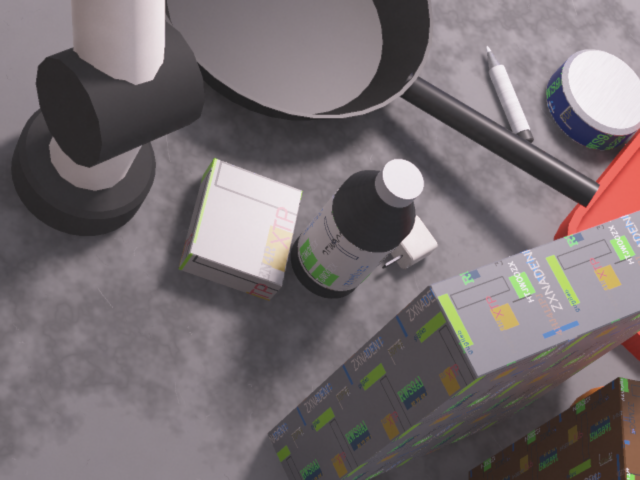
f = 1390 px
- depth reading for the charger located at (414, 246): 105.9 centimetres
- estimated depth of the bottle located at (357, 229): 95.2 centimetres
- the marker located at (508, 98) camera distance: 117.2 centimetres
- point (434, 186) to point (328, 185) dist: 9.4 centimetres
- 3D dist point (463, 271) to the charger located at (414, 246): 5.6 centimetres
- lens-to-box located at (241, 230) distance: 99.8 centimetres
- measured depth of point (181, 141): 104.6 centimetres
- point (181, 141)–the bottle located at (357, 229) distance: 17.3 centimetres
